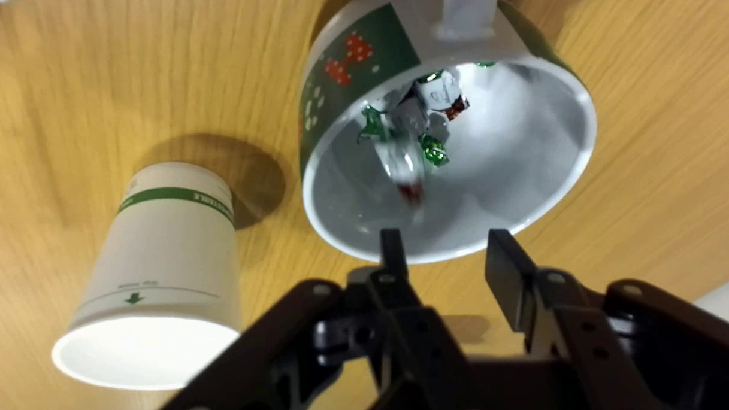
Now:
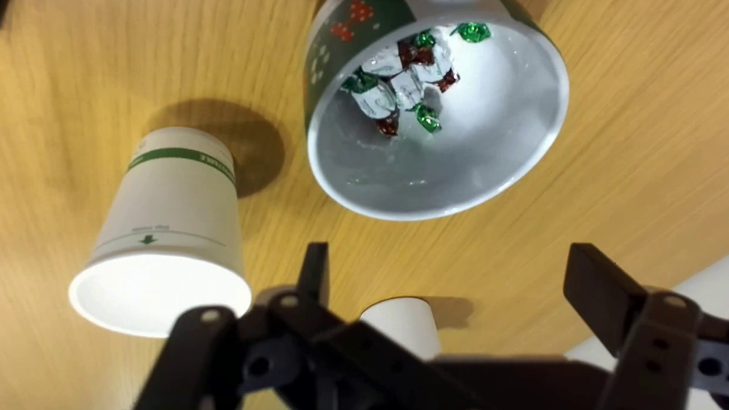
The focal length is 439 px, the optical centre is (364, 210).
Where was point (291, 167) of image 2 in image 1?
[292, 198]
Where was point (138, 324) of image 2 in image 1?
[131, 378]
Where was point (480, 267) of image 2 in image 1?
hidden
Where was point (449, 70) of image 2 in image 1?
[458, 97]
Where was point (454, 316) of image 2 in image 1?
[469, 333]
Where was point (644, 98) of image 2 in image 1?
[674, 112]
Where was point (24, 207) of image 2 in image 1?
[16, 246]
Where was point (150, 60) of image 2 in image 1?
[136, 97]
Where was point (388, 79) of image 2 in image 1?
[391, 111]
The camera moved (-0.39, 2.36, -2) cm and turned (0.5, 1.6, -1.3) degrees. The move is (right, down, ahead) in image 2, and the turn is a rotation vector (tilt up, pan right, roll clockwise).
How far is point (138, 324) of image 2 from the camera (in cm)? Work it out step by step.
In image 1: (131, 378)
Lens distortion: small
Corrected for the turn = (131, 378) rotated by (-0.5, -1.6, 1.3) degrees = (110, 379)
Parallax in y = 379 − 324 = 55 px
Pixels from centre = 379 − 210 = 169 px
Depth = (focal length × move down − pixels from centre × move ahead) / parallax = (439 × 2.36 − 169 × (-2)) / 55 = (1036.04 − (-338)) / 55 = 1374.04 / 55 = 25.0 cm
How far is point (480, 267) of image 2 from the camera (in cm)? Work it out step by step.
In image 1: hidden, so can't triangulate
Estimated depth ≈ 49.9 cm
